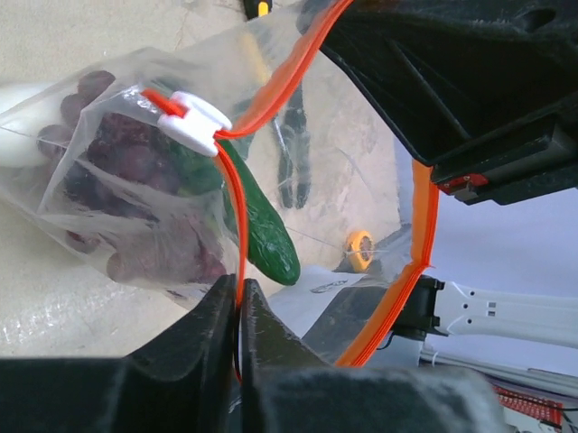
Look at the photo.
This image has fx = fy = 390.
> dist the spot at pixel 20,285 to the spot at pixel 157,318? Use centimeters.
13 centimeters.
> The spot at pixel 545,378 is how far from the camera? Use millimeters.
751 millimeters.
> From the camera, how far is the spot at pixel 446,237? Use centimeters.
83 centimeters.
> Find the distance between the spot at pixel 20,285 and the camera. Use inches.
10 inches.
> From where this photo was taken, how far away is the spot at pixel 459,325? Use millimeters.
502 millimeters.
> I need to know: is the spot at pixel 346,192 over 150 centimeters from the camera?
No.
